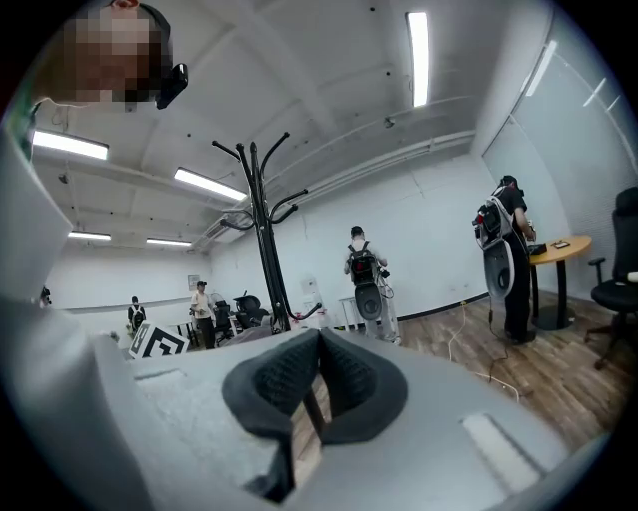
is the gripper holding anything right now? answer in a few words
no, nothing in it
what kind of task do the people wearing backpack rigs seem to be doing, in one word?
unclear
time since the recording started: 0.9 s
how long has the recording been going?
it's been going for 0.9 s.
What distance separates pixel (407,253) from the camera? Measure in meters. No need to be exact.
2.5
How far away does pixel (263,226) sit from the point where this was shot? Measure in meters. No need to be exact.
0.5
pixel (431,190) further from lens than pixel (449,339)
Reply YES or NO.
YES
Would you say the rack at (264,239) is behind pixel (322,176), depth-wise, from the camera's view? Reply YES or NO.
NO
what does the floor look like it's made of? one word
wood
